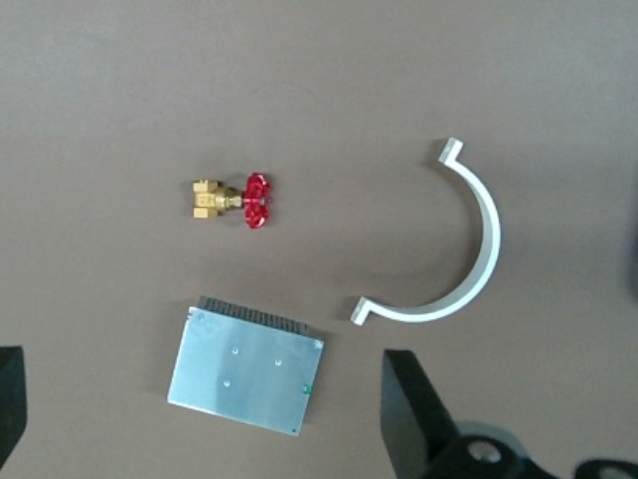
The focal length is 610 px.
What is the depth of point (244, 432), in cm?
61.3
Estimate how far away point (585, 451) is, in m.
0.597
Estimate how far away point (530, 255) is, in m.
0.585
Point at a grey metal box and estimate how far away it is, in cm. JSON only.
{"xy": [247, 362], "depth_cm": 56.8}
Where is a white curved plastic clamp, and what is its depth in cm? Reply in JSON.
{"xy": [471, 287], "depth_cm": 56.5}
